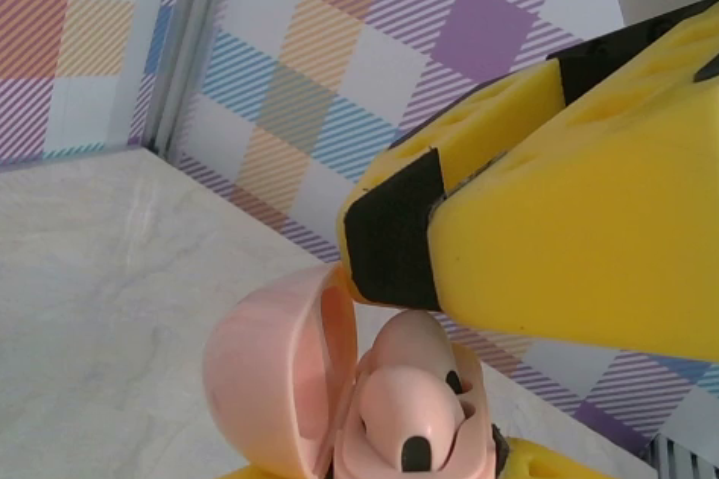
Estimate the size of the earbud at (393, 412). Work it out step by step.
Physical span: about 1.3 cm
Opposite edges: (360, 399), (453, 437)
Apparent span = sqrt((453 - 360)^2 + (437 - 399)^2) = 100 px
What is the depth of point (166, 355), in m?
0.468
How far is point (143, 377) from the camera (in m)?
0.439
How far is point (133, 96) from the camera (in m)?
0.742
